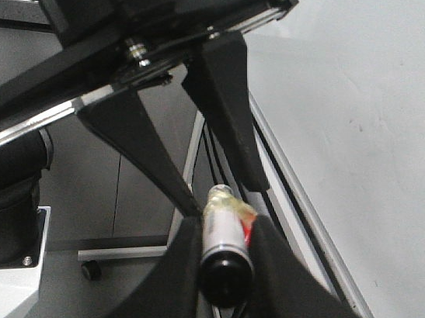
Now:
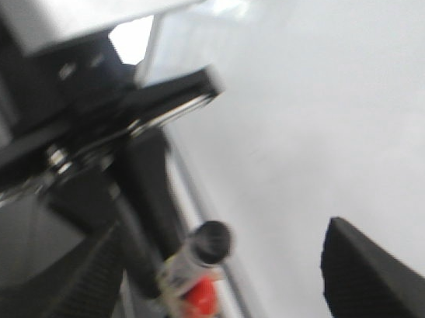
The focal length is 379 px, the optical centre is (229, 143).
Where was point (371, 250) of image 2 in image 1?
on the gripper
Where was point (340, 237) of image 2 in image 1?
on the gripper
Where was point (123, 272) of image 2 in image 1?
on the gripper
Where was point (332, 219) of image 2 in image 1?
on the gripper
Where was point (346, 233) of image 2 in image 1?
on the gripper
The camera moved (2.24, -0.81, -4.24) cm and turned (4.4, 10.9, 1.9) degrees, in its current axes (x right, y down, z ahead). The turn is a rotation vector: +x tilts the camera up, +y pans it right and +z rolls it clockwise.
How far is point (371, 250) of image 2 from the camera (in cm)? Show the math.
Same point in image 1: it moves with the camera, so can't triangulate
Depth ≈ 9.2 cm
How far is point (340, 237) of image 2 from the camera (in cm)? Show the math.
Same point in image 1: it moves with the camera, so can't triangulate
Depth ≈ 9.9 cm
